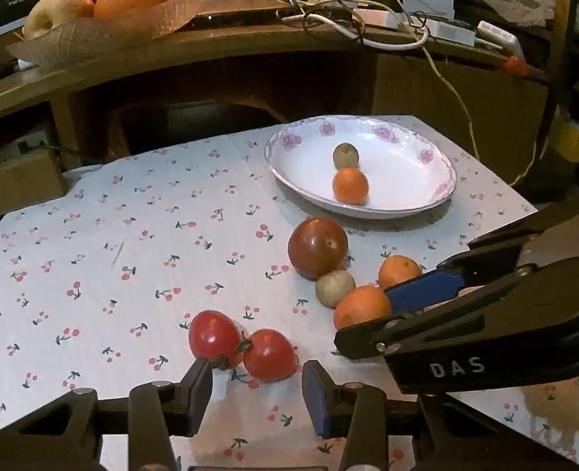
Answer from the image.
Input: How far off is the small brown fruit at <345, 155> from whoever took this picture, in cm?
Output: 34.5 cm.
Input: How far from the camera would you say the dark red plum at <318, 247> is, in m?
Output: 0.235 m.
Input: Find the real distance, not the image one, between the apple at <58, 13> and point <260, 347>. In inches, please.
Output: 14.7 in.
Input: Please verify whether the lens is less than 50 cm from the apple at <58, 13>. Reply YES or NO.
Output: YES.
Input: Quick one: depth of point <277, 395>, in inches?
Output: 7.3 in.
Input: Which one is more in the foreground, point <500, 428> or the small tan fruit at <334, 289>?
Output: Point <500, 428>.
